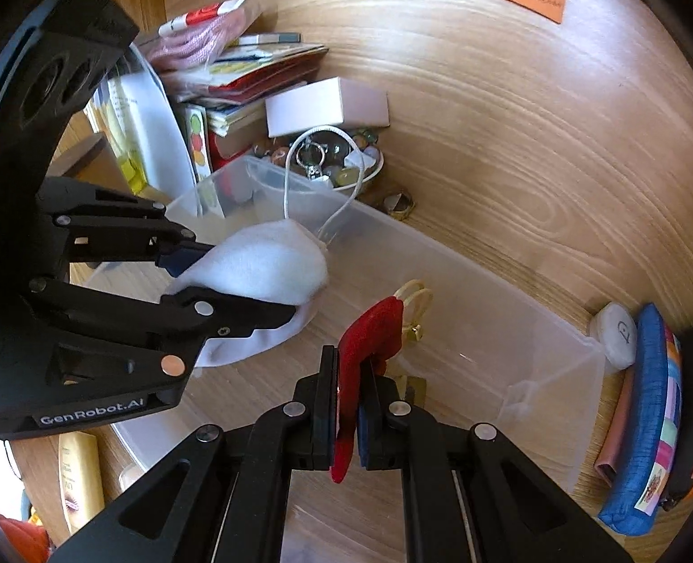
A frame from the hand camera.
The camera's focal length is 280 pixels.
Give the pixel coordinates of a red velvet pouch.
(368, 335)
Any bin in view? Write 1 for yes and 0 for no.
1
